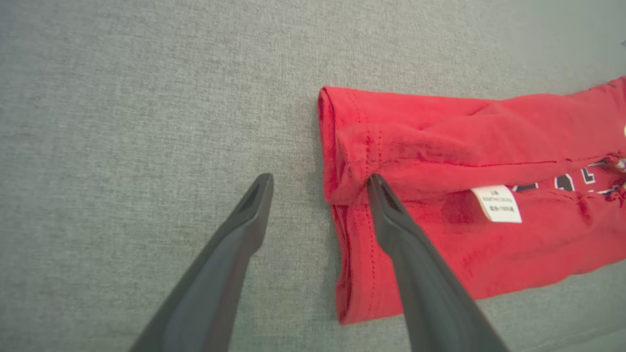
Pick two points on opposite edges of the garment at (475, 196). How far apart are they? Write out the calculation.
Actual size ≈ 13.2 cm
Edge pixels: (472, 98), (479, 298)
Apparent size = √((479 - 472)² + (298 - 98)²) = 200 px
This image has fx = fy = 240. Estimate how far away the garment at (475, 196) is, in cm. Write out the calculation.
Distance = focal length · actual size / apparent size = 240 · 13.2 / 200 = 15.8 cm
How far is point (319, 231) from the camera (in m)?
0.126
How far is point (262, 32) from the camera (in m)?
0.147
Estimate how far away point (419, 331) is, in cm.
6.0
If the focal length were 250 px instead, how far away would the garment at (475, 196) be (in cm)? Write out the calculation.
Distance = focal length · actual size / apparent size = 250 · 13.2 / 200 = 16.5 cm
